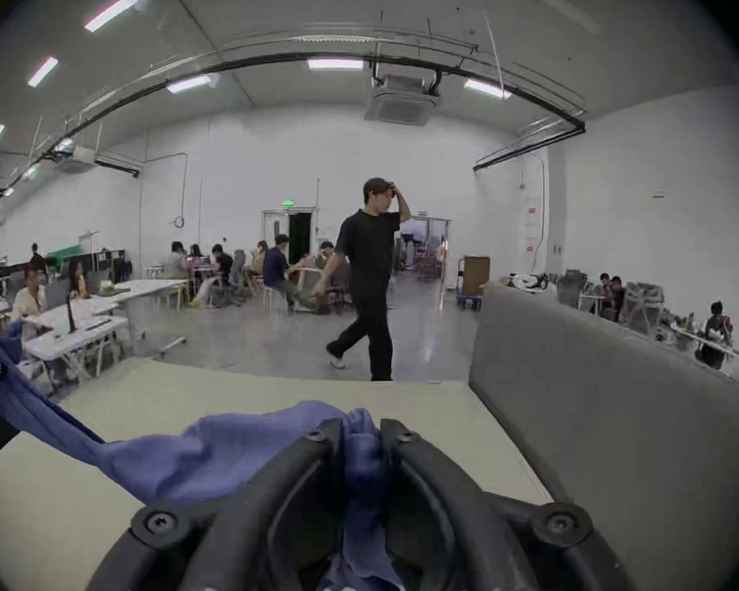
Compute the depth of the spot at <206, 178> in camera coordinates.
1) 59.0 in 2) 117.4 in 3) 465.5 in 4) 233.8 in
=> 4
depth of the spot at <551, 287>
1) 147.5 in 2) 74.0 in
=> 1
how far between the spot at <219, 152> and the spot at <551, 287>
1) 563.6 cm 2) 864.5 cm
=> 2
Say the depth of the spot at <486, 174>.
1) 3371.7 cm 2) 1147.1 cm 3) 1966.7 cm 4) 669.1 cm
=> 4
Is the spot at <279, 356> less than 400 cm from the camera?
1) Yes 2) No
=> 1
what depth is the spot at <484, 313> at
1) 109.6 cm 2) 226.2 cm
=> 1
